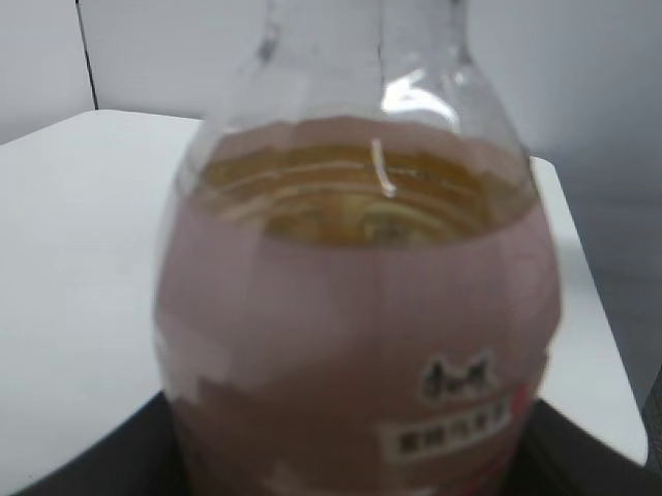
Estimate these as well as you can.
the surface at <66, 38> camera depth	21.3 inches
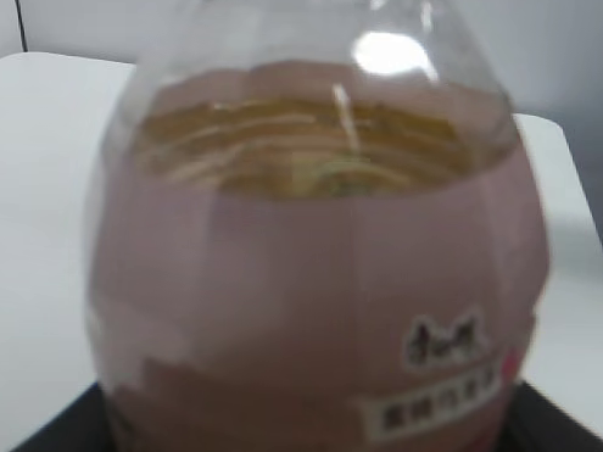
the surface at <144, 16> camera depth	20.9 inches
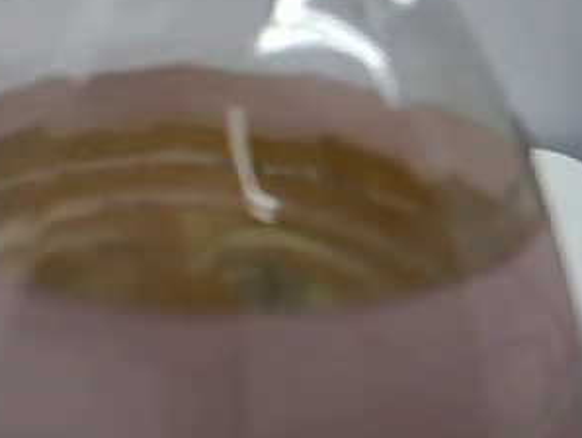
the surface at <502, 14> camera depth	19.2 inches
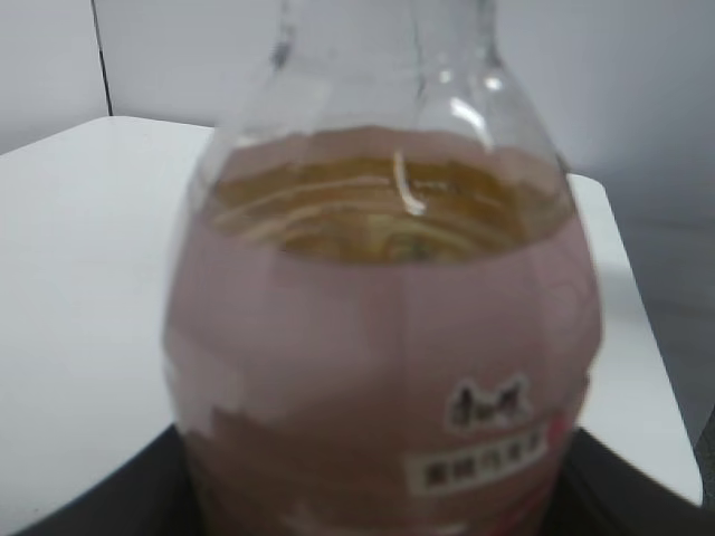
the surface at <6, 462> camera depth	8.4 inches
